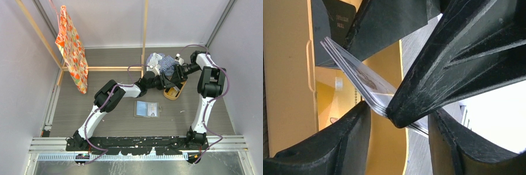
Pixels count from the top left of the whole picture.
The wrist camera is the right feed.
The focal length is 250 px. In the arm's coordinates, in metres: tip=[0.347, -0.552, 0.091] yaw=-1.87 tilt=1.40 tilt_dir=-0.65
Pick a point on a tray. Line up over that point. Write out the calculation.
Tray: pixel (285, 51)
Spot straight below the gripper: (324, 113)
Offset right in the image ~ -0.052 m
Offset up in the image ~ 0.022 m
Image right, in the arm's axes = (cos(yaw), sin(yaw)) = (cos(-1.87), sin(-1.87)) = (-0.295, -0.956)
Image up, in the arm's axes = (-sin(yaw), cos(yaw)) = (0.956, -0.295)
Move = offset right * image right + offset up * image up = -0.052 * (-0.295, -0.956) + 0.022 * (0.956, -0.295) = (0.036, 0.043) m
New position = tip + move = (0.347, -0.552) + (0.036, 0.043) = (0.383, -0.509) m
Length of the move = sqrt(0.036**2 + 0.043**2) = 0.056 m
Lined up to begin with (within 0.02 m)? 0.056 >= 0.02, so no
